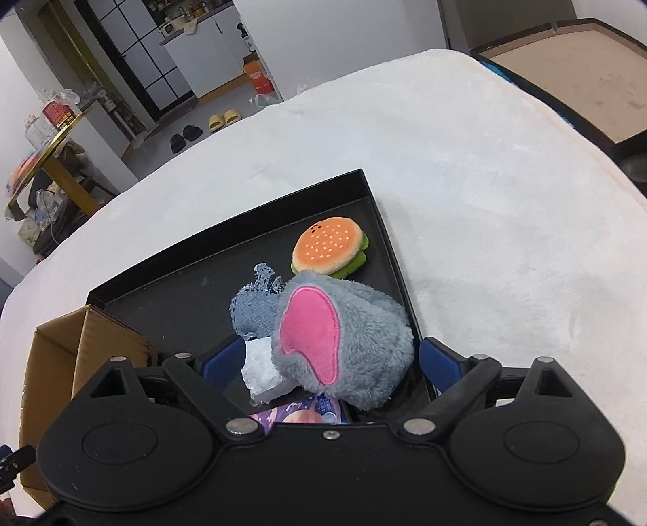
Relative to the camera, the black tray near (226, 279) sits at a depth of 29.0 cm.
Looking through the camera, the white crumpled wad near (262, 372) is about 19.2 cm away.
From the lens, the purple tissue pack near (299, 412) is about 17.9 cm away.
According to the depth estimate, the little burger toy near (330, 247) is 22.8 cm from the camera.
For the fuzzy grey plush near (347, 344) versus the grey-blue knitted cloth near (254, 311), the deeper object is the grey-blue knitted cloth.
